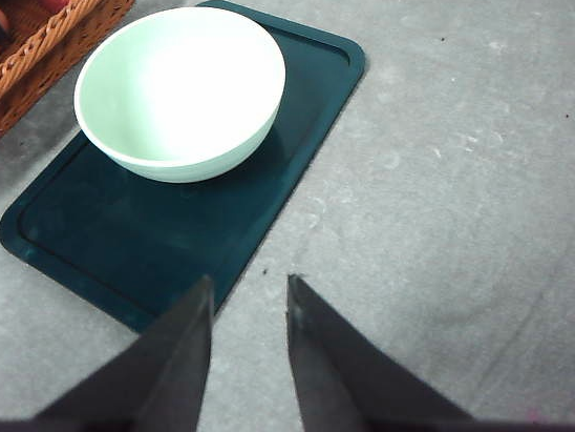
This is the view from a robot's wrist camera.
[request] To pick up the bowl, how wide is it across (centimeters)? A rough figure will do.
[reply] 13 centimetres
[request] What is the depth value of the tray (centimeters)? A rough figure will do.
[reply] 31 centimetres.
